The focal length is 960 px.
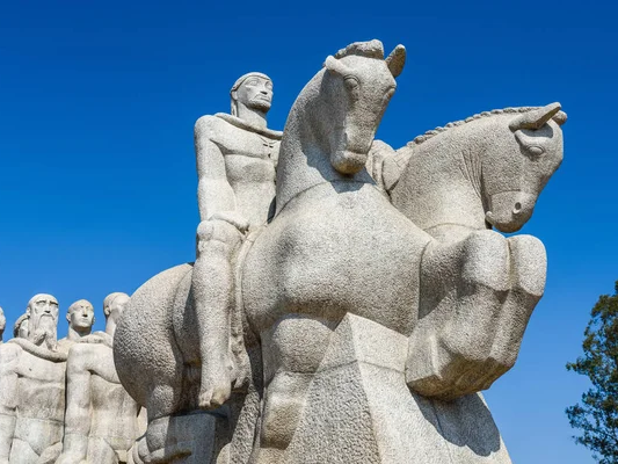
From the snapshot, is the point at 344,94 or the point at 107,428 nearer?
the point at 344,94

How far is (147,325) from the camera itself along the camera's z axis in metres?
6.40

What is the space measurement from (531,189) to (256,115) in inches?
89.1

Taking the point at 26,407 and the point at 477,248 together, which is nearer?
the point at 477,248

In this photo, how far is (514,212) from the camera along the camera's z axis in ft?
19.8

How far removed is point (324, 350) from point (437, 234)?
1.06 meters

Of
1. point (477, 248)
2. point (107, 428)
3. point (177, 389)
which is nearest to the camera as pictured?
point (477, 248)

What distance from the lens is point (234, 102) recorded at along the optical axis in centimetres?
731

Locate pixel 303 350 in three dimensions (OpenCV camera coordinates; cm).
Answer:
(-3, 69, 558)

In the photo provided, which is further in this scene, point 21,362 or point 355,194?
point 21,362

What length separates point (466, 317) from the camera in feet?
17.7

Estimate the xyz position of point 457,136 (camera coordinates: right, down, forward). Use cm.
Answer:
(96, -62, 622)

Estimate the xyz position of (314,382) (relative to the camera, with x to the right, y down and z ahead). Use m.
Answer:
(0.03, 0.87, 5.57)

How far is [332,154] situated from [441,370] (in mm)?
1478

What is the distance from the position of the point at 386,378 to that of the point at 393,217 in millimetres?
1008

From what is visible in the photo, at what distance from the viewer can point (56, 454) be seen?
11924mm

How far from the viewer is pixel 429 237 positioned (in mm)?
5920

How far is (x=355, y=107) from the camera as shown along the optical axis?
18.9 ft

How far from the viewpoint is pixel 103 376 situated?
12.1m

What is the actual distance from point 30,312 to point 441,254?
28.3 feet

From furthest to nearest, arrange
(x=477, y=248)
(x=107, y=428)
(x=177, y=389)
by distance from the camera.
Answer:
(x=107, y=428), (x=177, y=389), (x=477, y=248)

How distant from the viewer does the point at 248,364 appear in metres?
6.01

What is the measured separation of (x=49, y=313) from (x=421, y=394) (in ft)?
27.6
